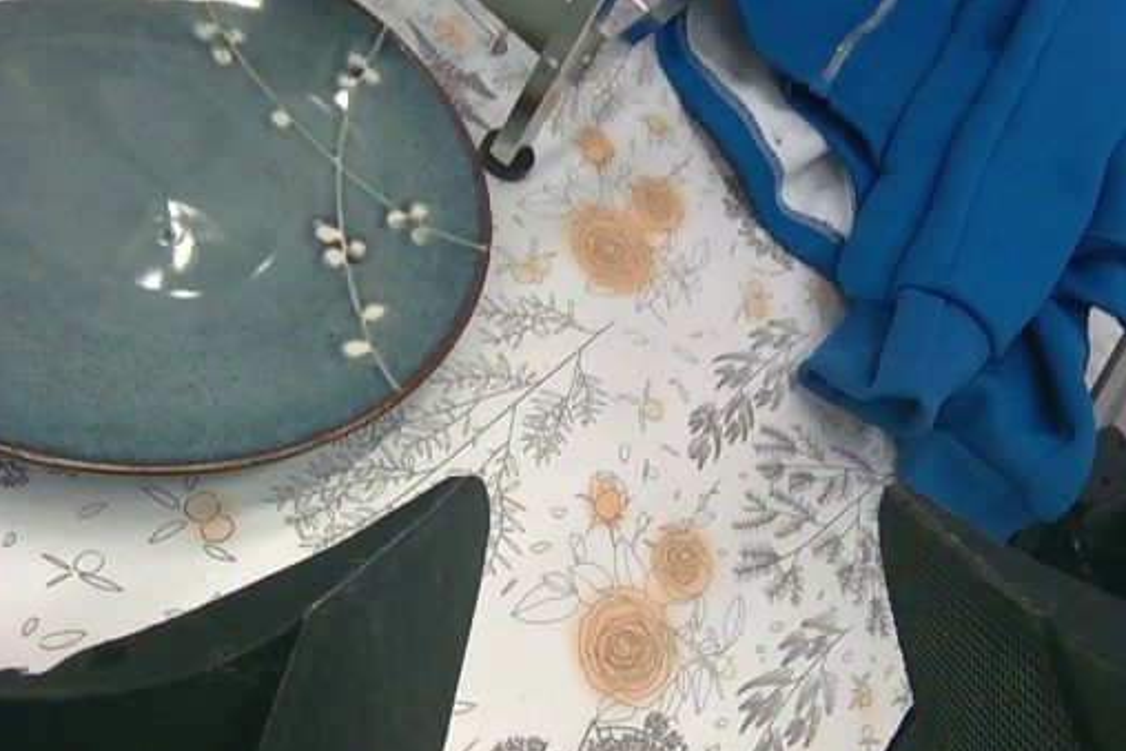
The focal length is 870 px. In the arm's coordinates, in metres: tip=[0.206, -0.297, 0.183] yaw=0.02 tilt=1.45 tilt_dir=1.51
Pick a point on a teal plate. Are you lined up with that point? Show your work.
Teal plate: at (242, 220)
Spot straight below the gripper: (403, 683)
Error right in the picture ≈ -0.083 m
Error up in the picture ≈ 0.139 m
Picture right, in the arm's axes = (cos(yaw), sin(yaw)) = (cos(0.02), sin(0.02)) = (1.000, 0.020)
Picture up, in the arm's axes = (-sin(yaw), cos(yaw)) = (-0.020, 1.000)
Move = error right × picture right + error up × picture up = -0.083 × (1.000, 0.020) + 0.139 × (-0.020, 1.000) = (-0.086, 0.137) m
Goal = tip + move = (0.206, -0.297) + (-0.086, 0.137) = (0.120, -0.160) m
Distance to move = √((-0.086)² + 0.137²) = 0.162 m
Lined up (within 0.02 m)? 0.162 ≥ 0.02, so no
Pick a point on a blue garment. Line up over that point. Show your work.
Blue garment: at (991, 71)
Spot straight below the gripper: (403, 683)
Error right in the picture ≈ 0.234 m
Error up in the picture ≈ 0.337 m
Picture right, in the arm's axes = (cos(yaw), sin(yaw)) = (cos(0.02), sin(0.02)) = (1.000, 0.020)
Picture up, in the arm's axes = (-sin(yaw), cos(yaw)) = (-0.020, 1.000)
Move = error right × picture right + error up × picture up = 0.234 × (1.000, 0.020) + 0.337 × (-0.020, 1.000) = (0.227, 0.342) m
Goal = tip + move = (0.206, -0.297) + (0.227, 0.342) = (0.433, 0.045) m
Distance to move = √(0.227² + 0.342²) = 0.410 m
Already lined up (within 0.02 m)? 0.410 ≥ 0.02, so no
